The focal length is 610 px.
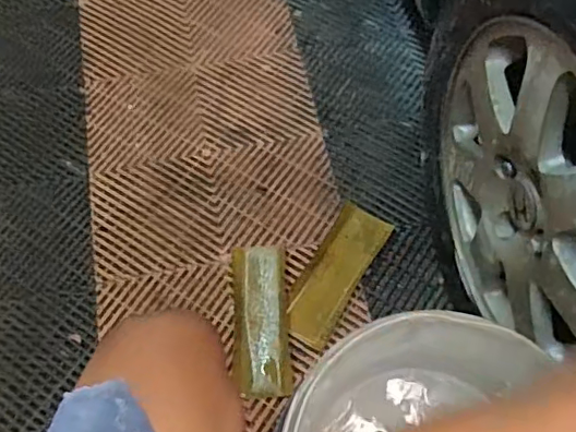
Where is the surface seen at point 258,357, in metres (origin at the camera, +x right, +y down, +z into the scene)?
(-0.044, 0.206, 0.894)

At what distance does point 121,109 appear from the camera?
1112 millimetres

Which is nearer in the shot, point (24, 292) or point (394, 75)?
point (24, 292)

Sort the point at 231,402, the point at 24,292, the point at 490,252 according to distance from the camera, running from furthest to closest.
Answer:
1. the point at 24,292
2. the point at 490,252
3. the point at 231,402

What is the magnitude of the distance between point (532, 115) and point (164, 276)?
0.59 metres

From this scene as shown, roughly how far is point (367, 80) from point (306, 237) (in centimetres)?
33.3

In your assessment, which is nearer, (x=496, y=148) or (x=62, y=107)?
(x=496, y=148)

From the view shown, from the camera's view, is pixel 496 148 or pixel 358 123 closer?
pixel 496 148

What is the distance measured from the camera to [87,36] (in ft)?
3.86

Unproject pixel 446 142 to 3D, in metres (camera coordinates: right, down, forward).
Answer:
(0.225, -0.104, 0.866)

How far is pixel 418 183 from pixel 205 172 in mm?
359

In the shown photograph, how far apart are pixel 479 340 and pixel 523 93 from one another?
25.9 centimetres

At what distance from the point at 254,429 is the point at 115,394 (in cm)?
38.4

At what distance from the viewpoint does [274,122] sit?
1.09 metres

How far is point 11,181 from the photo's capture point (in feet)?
3.45

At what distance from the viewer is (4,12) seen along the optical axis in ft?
3.92

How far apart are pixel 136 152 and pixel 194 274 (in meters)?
0.26

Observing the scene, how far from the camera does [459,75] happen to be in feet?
2.60

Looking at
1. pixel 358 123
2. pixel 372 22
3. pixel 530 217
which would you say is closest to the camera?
pixel 530 217

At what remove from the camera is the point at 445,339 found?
0.61 metres

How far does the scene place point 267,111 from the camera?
110.4 cm

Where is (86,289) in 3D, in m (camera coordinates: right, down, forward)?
(-0.317, 0.116, 0.962)

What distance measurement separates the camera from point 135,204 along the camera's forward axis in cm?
102.3
